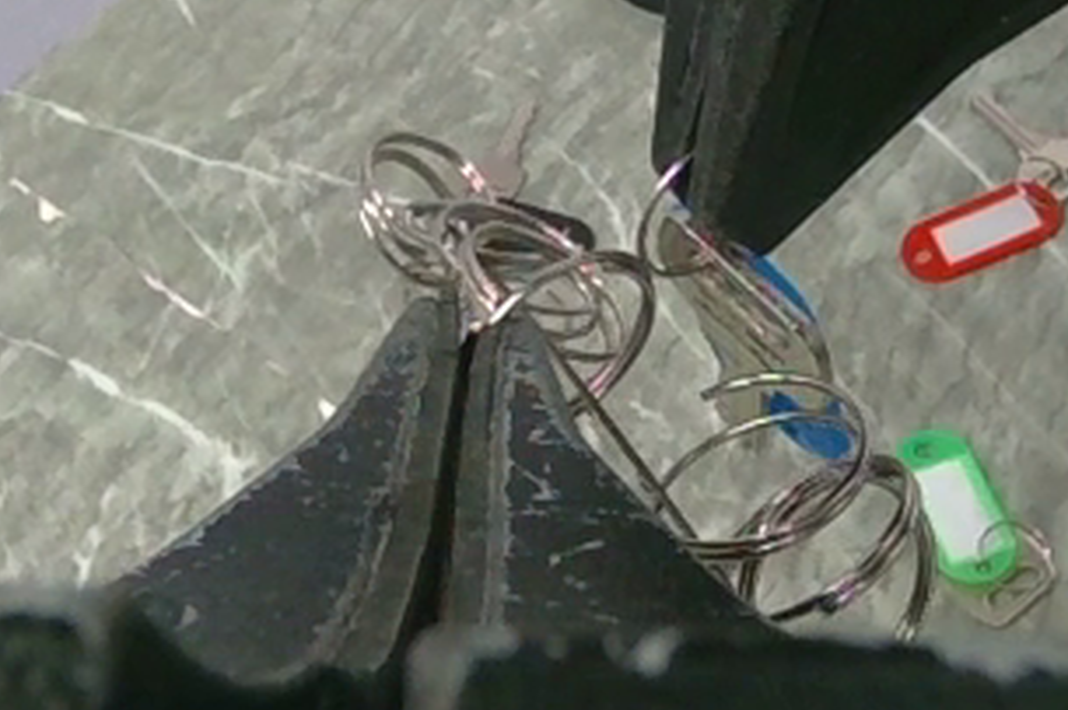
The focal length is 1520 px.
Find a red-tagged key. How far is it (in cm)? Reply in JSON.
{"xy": [1006, 222], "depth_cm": 45.4}
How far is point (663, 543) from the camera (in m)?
0.09
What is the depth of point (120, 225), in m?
0.60
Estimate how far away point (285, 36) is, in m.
0.64
